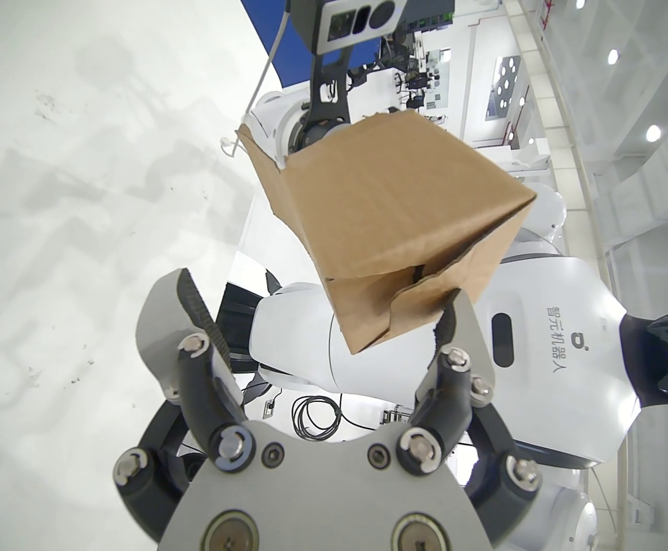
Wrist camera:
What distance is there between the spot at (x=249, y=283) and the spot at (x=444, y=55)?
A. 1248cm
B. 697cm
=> B. 697cm
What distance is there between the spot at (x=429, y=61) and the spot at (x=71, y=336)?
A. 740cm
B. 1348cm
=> A. 740cm
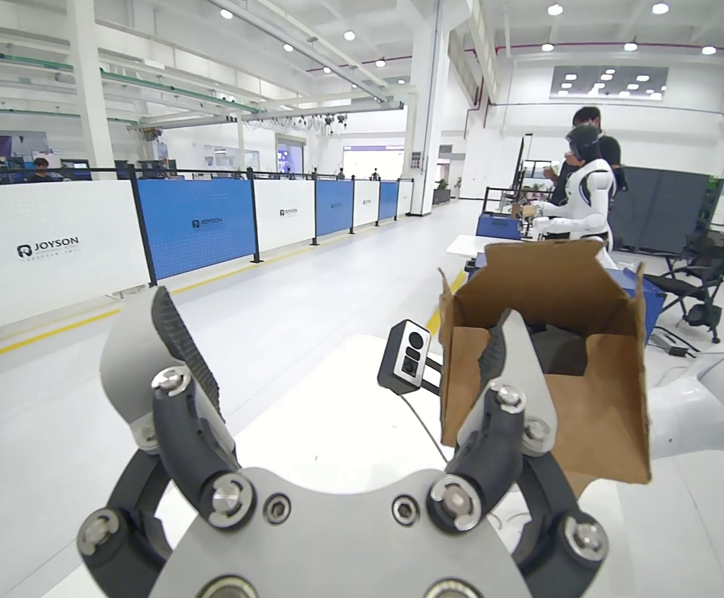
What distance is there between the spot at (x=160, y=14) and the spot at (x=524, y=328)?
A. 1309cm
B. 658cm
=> B. 658cm
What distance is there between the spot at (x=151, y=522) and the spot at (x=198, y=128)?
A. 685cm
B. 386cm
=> A. 685cm
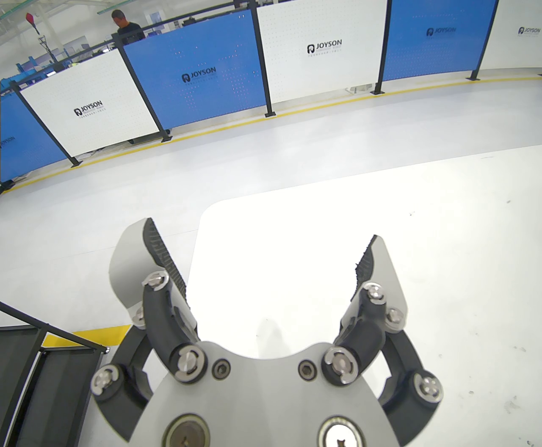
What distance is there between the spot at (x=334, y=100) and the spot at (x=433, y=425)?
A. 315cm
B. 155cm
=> A. 315cm
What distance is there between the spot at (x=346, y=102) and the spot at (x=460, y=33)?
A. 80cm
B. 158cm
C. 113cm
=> B. 158cm
